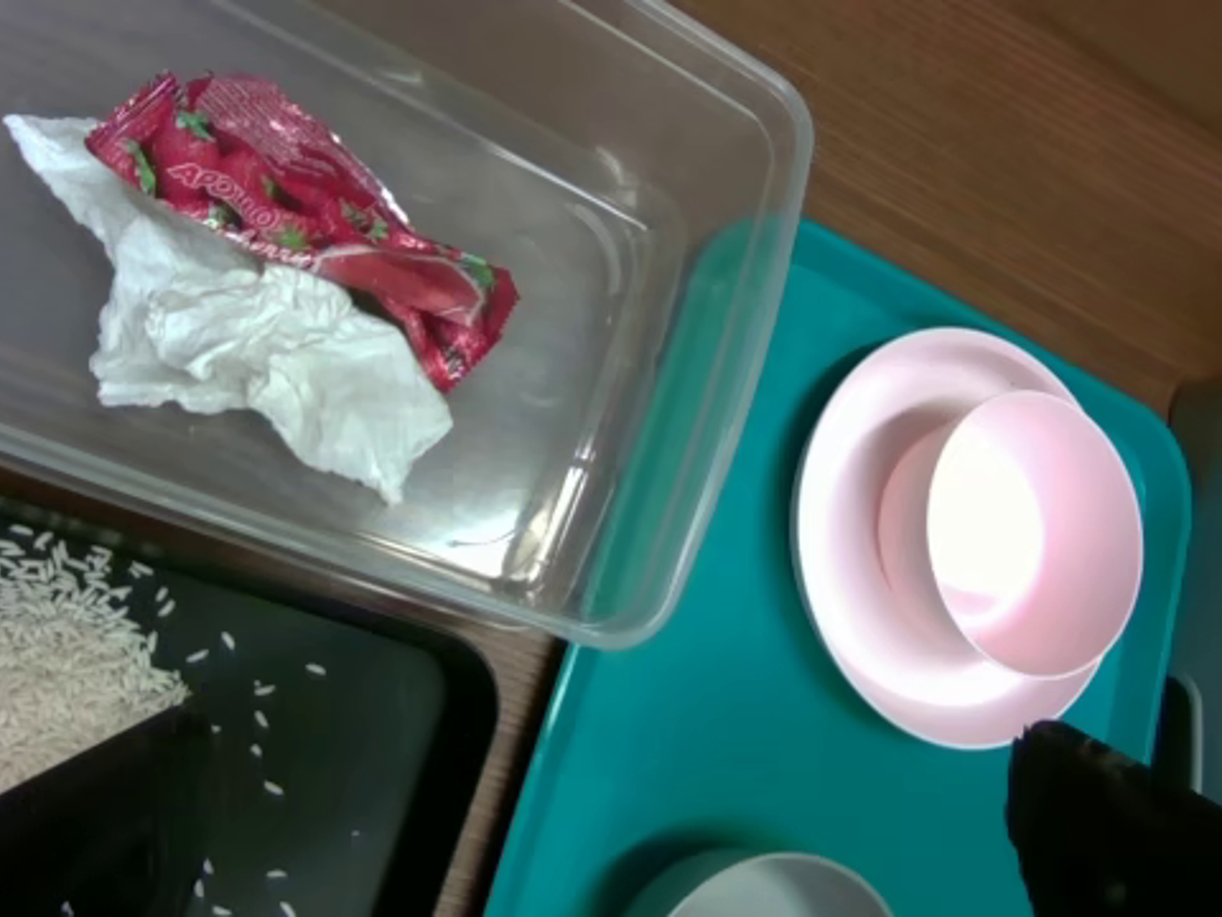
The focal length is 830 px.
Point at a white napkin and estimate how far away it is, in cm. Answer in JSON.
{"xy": [235, 332], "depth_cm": 25.6}
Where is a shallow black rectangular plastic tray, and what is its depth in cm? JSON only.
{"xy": [375, 739], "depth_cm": 29.1}
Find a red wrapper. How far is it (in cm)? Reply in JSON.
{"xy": [204, 141], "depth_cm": 24.9}
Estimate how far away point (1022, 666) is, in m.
0.367
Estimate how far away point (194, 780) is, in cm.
9.1
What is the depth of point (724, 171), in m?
0.294
